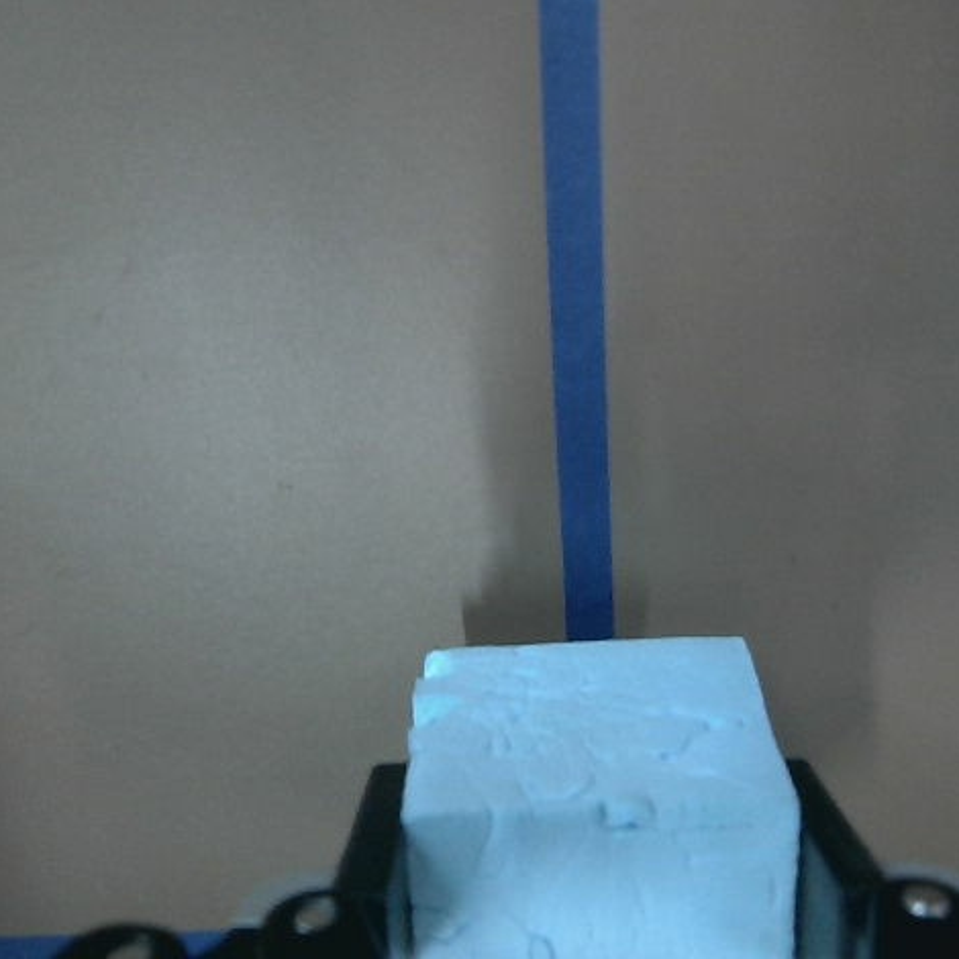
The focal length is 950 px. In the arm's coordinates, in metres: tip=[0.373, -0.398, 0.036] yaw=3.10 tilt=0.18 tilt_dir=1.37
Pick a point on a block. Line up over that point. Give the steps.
Block: at (602, 811)
Going straight down, the gripper lands at: (588, 810)
Gap right in the image ≈ 0.000 m
Gap up in the image ≈ 0.013 m
Image right, in the arm's axes = (cos(yaw), sin(yaw)) = (cos(3.10), sin(3.10)) = (-0.999, 0.042)
Image up, in the arm's axes = (-sin(yaw), cos(yaw)) = (-0.042, -0.999)
Move = gap right · image right + gap up · image up = 0.000 · (-0.999, 0.042) + 0.013 · (-0.042, -0.999) = (-0.001, -0.013) m
Goal = tip + move = (0.373, -0.398) + (-0.001, -0.013) = (0.372, -0.411) m
Distance to move = √((-0.001)² + (-0.013)²) = 0.013 m
Lined up before moving (within 0.02 m)? 0.013 < 0.02, so yes
